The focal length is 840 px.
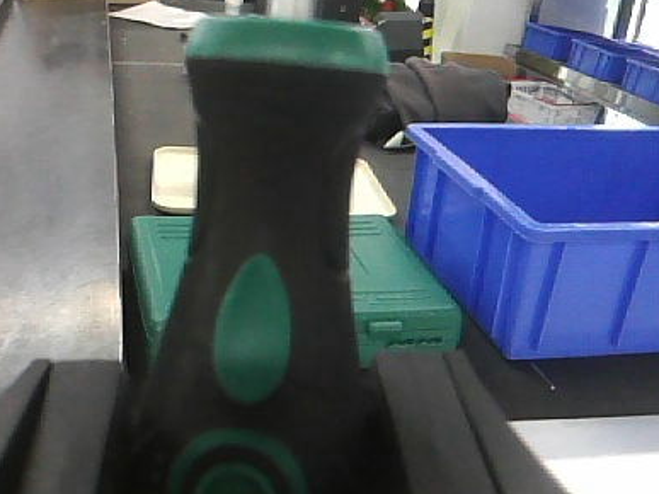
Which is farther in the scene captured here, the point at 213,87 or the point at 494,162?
the point at 494,162

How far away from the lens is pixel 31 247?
101.5cm

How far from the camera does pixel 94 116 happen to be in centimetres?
148.9

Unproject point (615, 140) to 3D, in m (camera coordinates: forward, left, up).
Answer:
(1.256, -0.409, 0.155)

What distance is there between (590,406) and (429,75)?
2.784 ft

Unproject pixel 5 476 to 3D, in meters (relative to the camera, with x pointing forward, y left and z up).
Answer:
(0.087, 0.034, -0.024)

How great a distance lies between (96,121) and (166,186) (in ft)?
0.89

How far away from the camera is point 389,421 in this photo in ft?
0.33

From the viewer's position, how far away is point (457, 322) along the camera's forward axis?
927 mm

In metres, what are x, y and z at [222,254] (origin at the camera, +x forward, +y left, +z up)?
(0.100, 0.013, -0.001)

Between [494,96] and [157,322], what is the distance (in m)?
1.01

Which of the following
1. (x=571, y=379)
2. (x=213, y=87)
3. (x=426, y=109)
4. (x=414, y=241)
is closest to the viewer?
(x=213, y=87)

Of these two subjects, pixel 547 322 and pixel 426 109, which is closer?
pixel 547 322

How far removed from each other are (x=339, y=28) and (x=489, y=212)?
0.89 metres

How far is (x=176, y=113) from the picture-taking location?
1636 mm

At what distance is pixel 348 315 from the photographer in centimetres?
10.7

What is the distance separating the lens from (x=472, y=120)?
161.9cm

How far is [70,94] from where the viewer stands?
1605 mm

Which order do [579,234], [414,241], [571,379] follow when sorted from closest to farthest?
[579,234] → [571,379] → [414,241]

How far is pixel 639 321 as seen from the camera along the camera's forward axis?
99.2 cm

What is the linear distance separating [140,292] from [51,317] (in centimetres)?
9.6

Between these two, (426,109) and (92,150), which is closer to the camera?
(92,150)
